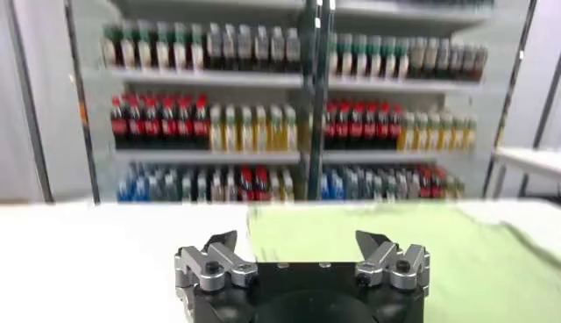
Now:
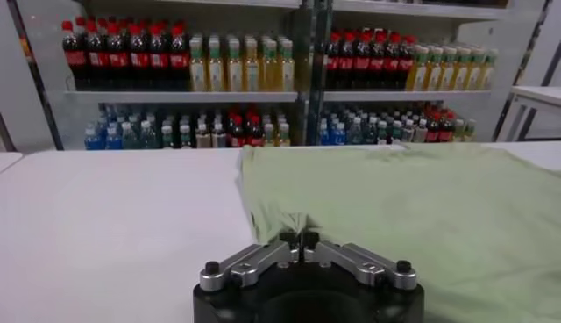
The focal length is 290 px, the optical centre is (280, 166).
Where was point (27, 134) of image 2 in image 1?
[64, 186]
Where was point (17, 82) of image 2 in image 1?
[64, 141]
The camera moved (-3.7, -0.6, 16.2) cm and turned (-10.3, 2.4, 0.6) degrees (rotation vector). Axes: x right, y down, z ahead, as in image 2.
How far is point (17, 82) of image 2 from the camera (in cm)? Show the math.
Match in image 1: (64, 141)
Lens distortion: small
With the camera's turn undone = (64, 141) rotated by (10.3, -2.4, -0.6) degrees = (36, 88)
Shift in x = 36 - 17 = 19 px
Pixels from centre = 36 - 280 = -244 px
Depth = (focal length * move right - pixels from centre * move ahead) / shift = (290 * (-3.7) - (-244) * 16.2) / 19 = (-1073 - (-3952.8)) / 19 = 2879.8 / 19 = 151.6 cm
